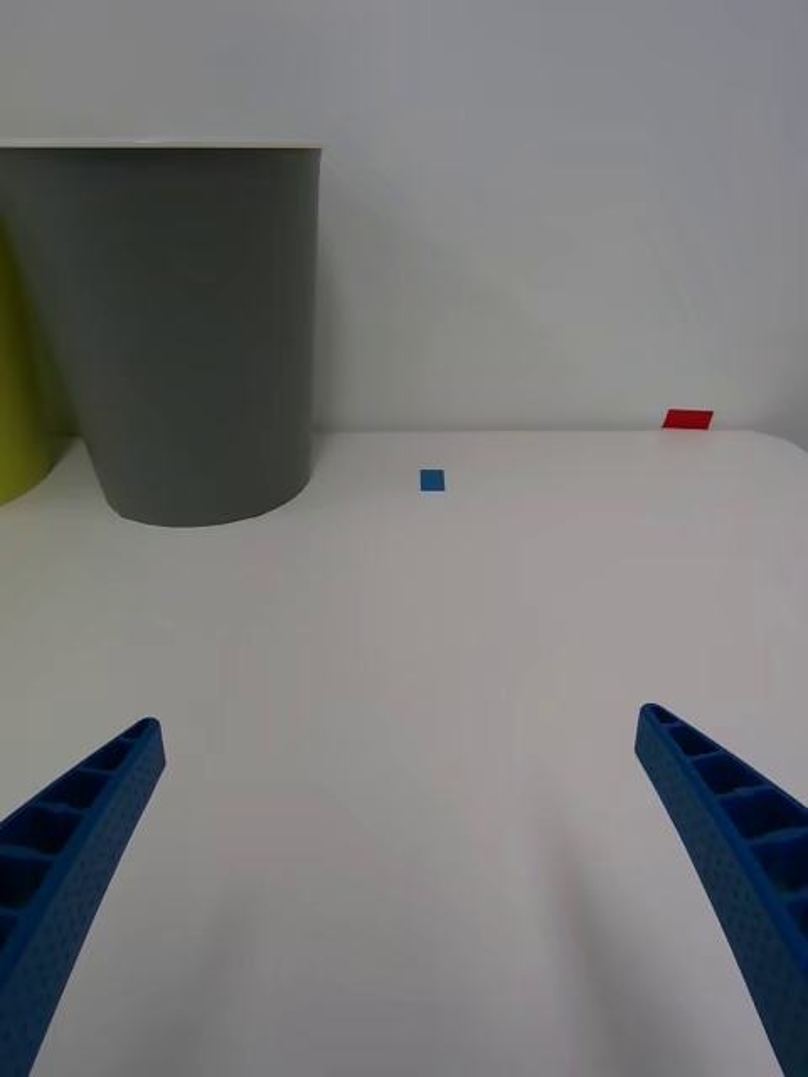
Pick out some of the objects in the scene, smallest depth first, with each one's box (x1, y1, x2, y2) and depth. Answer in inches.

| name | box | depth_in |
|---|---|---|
| gray plastic bucket | [0, 148, 320, 527] | 14.4 |
| blue square | [421, 470, 446, 491] | 20.5 |

